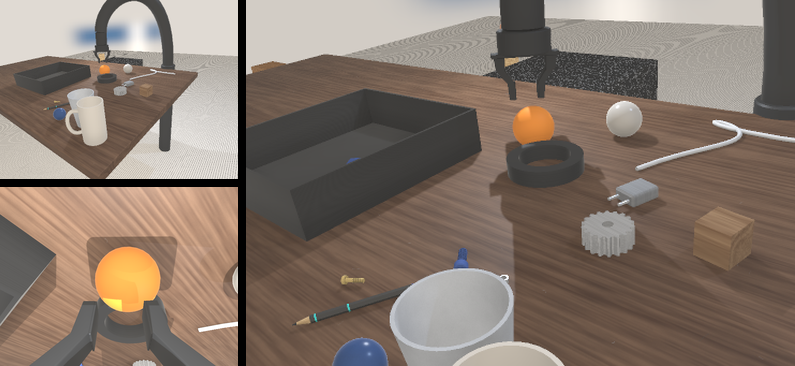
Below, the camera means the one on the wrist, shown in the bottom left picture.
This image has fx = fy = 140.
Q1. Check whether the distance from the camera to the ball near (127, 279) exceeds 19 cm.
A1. No

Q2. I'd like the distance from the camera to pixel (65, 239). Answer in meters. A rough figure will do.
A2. 0.16

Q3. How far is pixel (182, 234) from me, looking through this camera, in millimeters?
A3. 149

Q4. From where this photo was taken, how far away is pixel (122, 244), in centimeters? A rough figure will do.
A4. 16

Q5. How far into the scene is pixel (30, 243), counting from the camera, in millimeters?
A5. 152

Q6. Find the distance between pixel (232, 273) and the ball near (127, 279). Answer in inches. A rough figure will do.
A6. 6

